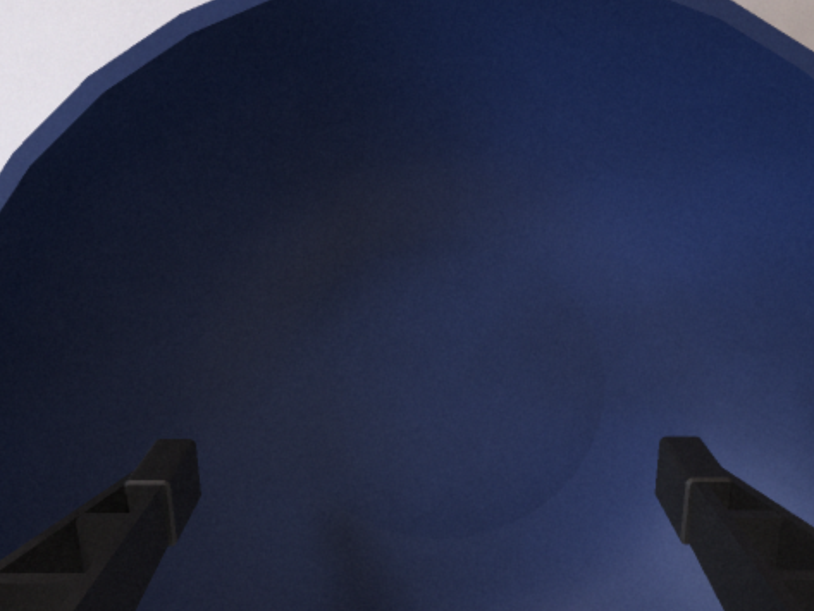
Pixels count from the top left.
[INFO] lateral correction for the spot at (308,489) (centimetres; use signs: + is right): -3.0
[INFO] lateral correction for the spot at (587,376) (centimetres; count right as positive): 3.9
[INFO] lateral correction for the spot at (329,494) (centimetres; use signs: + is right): -2.4
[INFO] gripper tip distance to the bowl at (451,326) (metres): 0.048
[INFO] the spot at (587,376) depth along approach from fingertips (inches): 1.9
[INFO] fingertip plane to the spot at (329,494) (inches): 1.8
